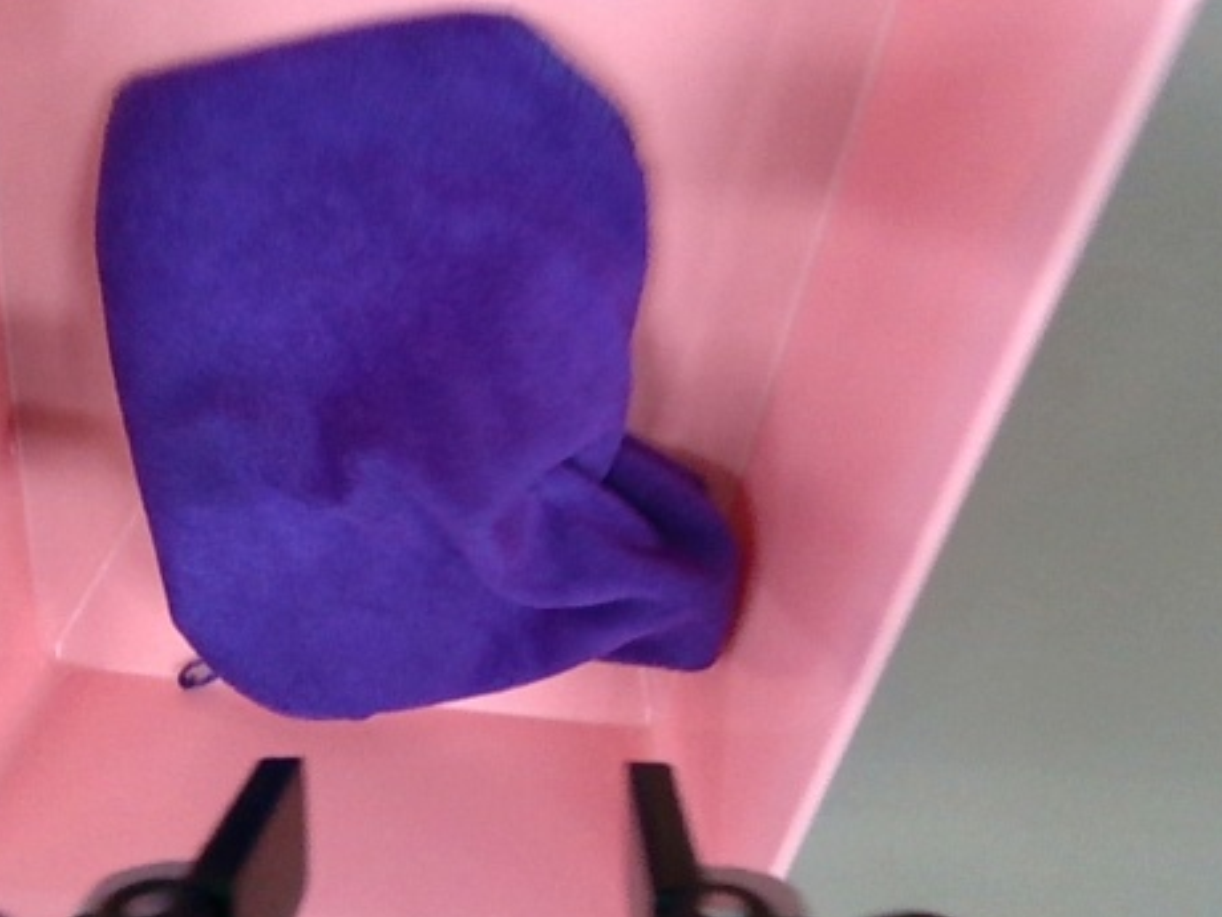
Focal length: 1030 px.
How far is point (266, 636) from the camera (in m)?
0.303
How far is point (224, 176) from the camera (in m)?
0.258
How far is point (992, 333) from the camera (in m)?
0.201
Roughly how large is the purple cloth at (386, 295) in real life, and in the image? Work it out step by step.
True size ~ 20.1 cm
Opposite edges: (329, 34), (475, 693)
Size in pixels = sqrt((475 - 329)**2 + (693 - 34)**2) = 675 px
